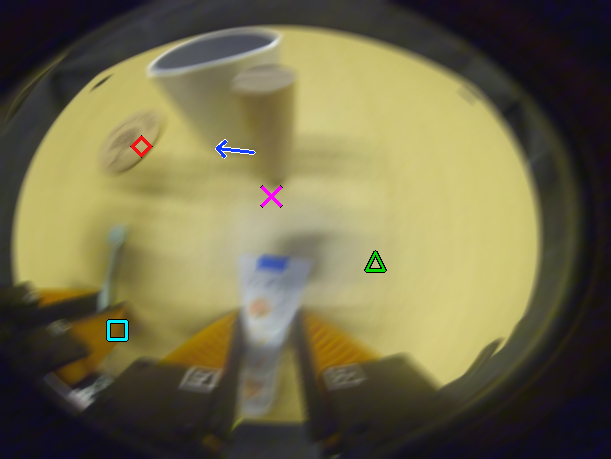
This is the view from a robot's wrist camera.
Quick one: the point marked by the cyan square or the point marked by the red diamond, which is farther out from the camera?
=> the point marked by the red diamond
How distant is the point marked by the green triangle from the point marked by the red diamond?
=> 0.242m
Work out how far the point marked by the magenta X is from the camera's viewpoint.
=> 0.144m
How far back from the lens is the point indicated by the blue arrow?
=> 0.138m
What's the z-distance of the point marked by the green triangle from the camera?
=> 0.145m
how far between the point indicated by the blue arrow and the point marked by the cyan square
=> 0.193m
